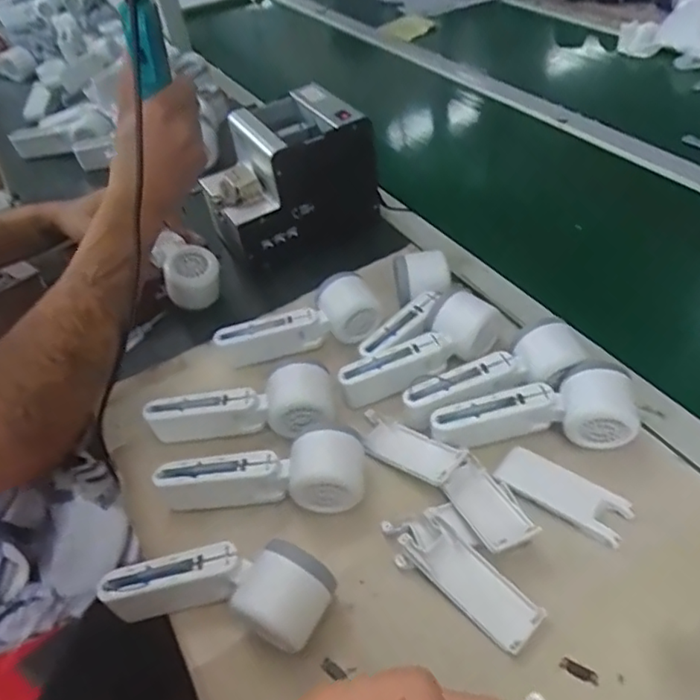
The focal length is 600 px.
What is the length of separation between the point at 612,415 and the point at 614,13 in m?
1.120

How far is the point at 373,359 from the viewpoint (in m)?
0.553

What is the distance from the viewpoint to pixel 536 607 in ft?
1.347

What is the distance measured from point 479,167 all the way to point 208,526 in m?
1.163

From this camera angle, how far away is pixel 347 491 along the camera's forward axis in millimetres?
463

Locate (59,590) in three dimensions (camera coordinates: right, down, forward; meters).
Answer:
(-0.319, 0.263, 0.654)

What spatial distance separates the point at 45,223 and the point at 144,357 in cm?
22.3

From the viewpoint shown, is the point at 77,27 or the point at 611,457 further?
the point at 77,27

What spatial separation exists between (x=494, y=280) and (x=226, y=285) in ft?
1.205

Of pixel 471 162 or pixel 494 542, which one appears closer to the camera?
pixel 494 542

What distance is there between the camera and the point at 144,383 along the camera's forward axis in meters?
0.612

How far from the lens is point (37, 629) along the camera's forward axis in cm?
68.4

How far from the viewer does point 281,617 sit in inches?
15.53

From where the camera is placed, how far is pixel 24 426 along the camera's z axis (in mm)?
453

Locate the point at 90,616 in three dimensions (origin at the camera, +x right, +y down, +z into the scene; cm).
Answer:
(-25.8, 26.5, 59.4)

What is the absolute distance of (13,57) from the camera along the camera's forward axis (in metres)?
1.281

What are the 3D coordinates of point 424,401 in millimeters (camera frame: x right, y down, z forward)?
(64, 44, 512)

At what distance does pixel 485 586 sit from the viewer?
418 millimetres

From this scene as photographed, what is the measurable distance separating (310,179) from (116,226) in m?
0.244

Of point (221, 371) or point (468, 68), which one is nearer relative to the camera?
point (221, 371)

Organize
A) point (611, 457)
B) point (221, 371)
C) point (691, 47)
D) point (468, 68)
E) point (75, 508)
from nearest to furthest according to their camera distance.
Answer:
point (611, 457) → point (221, 371) → point (75, 508) → point (691, 47) → point (468, 68)

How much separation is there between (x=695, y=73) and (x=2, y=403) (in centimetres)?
112.5

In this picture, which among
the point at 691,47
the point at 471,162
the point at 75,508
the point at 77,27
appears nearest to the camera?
the point at 75,508
